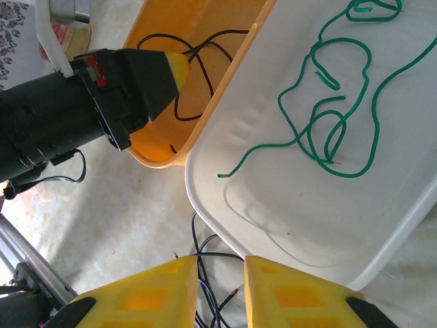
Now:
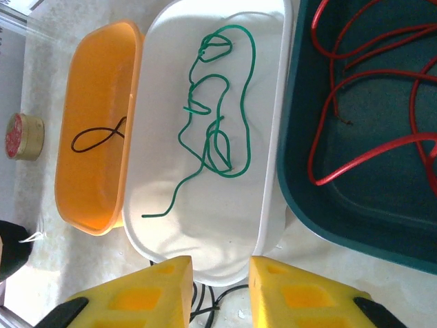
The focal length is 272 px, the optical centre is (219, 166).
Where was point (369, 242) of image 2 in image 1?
out of view
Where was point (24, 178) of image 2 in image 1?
hidden
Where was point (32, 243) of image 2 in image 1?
hidden
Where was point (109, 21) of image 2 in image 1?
out of view
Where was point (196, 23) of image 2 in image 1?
out of view
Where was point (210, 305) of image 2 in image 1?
hidden
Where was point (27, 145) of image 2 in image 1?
[69, 49]
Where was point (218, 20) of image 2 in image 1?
out of view
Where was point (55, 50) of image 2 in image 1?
out of view
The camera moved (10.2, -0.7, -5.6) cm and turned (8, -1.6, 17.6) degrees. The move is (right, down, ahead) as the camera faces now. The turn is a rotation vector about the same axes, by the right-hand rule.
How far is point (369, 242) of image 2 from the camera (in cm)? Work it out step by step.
Match in image 1: out of view, so can't triangulate
Depth by eye ≈ 15.0 cm
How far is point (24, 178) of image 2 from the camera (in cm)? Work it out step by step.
Match in image 1: hidden, so can't triangulate
Depth by eye ≈ 60.3 cm
